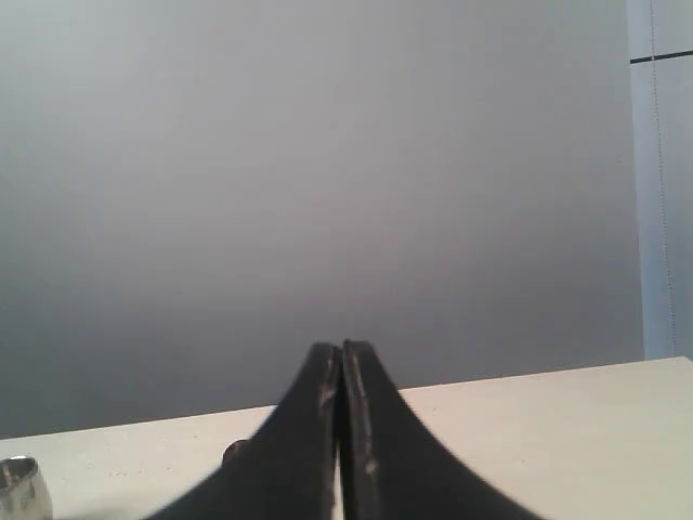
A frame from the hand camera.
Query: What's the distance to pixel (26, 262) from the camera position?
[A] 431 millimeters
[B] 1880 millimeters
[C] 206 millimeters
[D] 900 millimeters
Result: D
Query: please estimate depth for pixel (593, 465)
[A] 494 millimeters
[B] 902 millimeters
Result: A
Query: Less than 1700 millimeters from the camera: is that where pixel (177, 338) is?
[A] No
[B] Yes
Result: B
